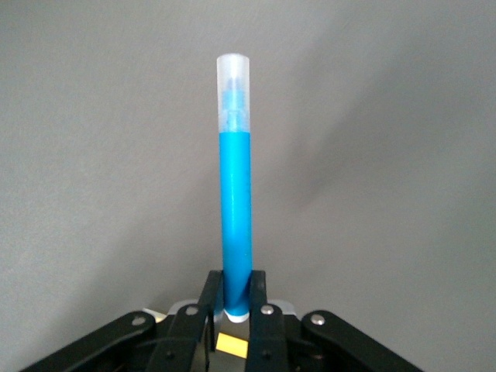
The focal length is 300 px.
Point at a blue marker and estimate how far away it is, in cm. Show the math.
Pixel: (233, 66)
Opposite edges: (232, 54), (239, 321)
Span in the image = √((239 - 232)² + (321 - 54)²) = 267 px
True span ≈ 12.8 cm
Distance = focal length · true span / span in the image = 300 · 12.8 / 267 = 14.4 cm
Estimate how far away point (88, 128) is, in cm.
26.5
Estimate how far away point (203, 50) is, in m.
0.27
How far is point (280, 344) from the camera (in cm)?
9.2
